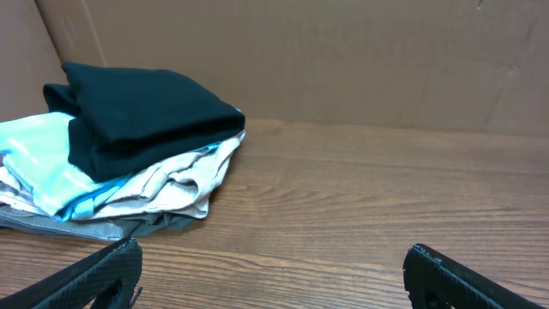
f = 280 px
Would the gripper have to move left or right to meet the black fabric @ (149, 115)?
left
How far past the fingertips, in the pointing direction, is the black fabric @ (149, 115)? [millimetres] Leave out the unit.
250
